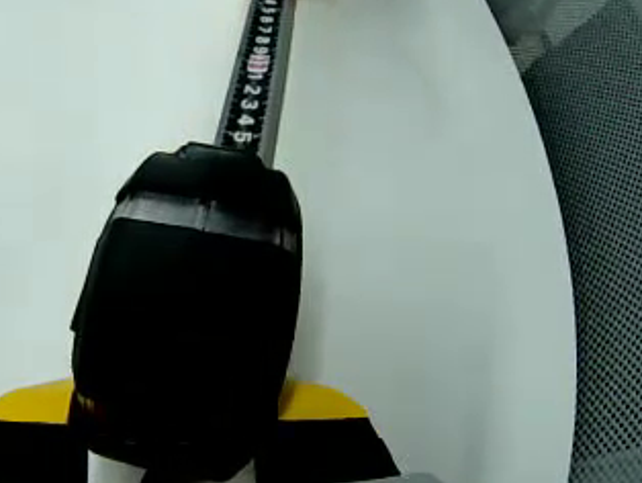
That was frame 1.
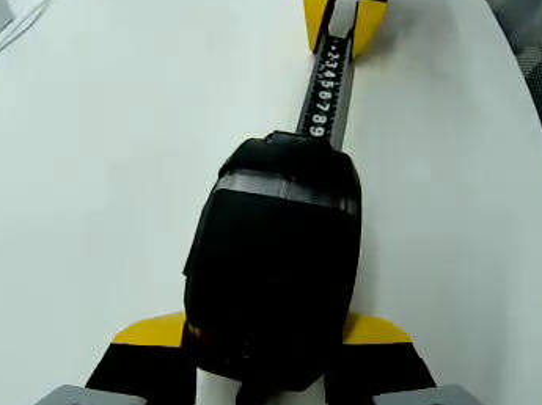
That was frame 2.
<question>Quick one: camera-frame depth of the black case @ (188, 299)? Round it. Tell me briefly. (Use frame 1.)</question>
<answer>Around 7 cm.</answer>
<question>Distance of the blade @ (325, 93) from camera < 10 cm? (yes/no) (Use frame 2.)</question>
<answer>no</answer>
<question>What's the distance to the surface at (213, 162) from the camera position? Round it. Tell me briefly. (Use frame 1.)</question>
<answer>8 cm, roughly.</answer>
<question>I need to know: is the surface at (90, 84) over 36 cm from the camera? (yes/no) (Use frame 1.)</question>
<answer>no</answer>
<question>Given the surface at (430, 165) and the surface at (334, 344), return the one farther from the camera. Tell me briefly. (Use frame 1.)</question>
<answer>the surface at (430, 165)</answer>
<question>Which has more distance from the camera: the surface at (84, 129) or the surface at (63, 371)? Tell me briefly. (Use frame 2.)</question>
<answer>The surface at (84, 129) is more distant.</answer>
